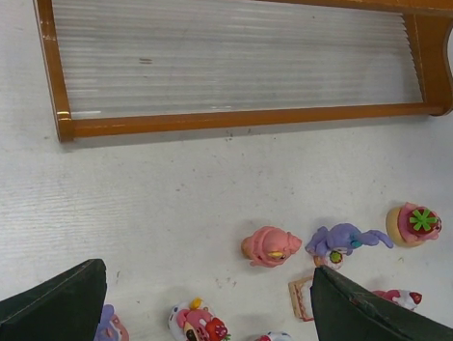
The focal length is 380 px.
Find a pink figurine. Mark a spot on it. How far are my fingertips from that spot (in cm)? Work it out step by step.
Where the fingertips would meet: at (206, 271), depth ≈ 14.9 cm
Pink figurine: at (270, 246), depth ≈ 33.0 cm
Ahead = object depth - fingertip depth = 33.0 - 14.9 = 18.1 cm
Right of the fingertips ≈ 4.9 cm
Down from the fingertips ≈ 0.0 cm
Straight-line distance = sqrt(ahead^2 + right^2 + down^2) = sqrt(18.1^2 + 4.9^2 + 0.0^2) = 18.8 cm
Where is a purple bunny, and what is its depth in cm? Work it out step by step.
Location: (344, 238)
Opposite edges: (310, 241), (387, 236)
Span in the image = sqrt((387 - 310)^2 + (241 - 236)^2) = 77 px
True span ≈ 8.0 cm
Depth = focal length * true span / span in the image = 380 * 8.0 / 77 = 39.5 cm
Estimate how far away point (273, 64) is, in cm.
43.0
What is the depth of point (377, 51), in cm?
49.9
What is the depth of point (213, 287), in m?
0.370
